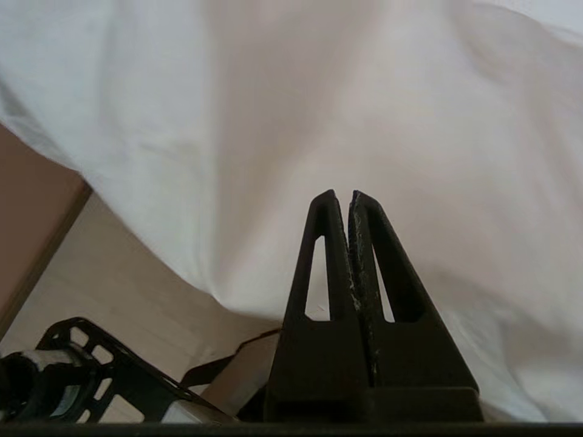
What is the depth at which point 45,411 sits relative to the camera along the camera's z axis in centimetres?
48.1

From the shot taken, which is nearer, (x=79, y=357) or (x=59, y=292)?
(x=79, y=357)

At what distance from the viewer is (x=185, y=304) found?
1.067 metres

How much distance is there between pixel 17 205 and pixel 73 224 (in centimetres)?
23.7

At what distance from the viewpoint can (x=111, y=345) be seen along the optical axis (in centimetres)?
55.4

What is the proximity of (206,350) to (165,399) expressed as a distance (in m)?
0.524

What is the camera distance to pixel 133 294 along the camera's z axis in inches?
44.50

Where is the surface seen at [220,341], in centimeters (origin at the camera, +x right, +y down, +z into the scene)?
(-18.0, 31.3, 101.2)

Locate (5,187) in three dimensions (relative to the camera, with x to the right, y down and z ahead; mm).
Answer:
(-683, -74, 985)

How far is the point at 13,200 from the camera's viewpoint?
1.010m

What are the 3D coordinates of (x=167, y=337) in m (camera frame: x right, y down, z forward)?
(-0.327, 0.317, 1.065)

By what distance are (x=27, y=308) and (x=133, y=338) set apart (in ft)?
1.336

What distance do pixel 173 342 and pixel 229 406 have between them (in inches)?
16.84

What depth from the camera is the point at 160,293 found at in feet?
3.614

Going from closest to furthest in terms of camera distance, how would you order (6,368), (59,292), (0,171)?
1. (6,368)
2. (0,171)
3. (59,292)

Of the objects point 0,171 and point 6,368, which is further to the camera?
point 0,171

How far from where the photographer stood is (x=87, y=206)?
4.106ft

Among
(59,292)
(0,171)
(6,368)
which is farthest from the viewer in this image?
(59,292)

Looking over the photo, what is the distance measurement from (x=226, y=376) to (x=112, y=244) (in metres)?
0.662

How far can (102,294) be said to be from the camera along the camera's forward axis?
3.827 feet

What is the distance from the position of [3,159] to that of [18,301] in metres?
0.415

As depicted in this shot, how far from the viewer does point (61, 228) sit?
1157 millimetres
